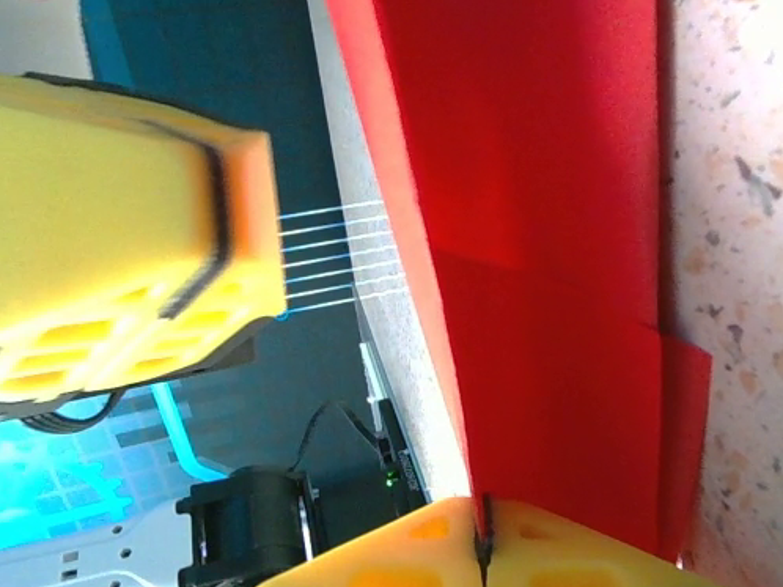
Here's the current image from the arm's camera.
Q: Check whether the red paper seen at (554, 202) sits less than 0.09 meters away from the jaw tips.
A: yes
